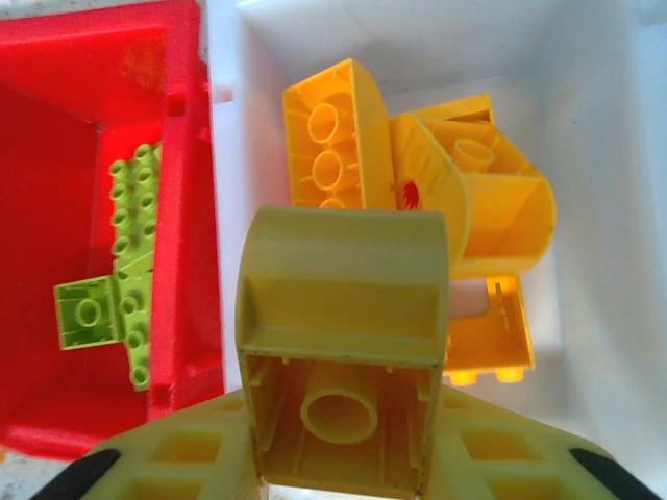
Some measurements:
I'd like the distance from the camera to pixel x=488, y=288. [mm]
Around 167mm.
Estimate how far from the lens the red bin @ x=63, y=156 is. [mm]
Around 202mm.
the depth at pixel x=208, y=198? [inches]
Around 5.3in.
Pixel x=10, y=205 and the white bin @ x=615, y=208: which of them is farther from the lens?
Pixel x=10, y=205.
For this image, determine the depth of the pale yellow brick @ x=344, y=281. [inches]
Around 2.4in.
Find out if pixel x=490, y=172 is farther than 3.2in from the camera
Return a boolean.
True
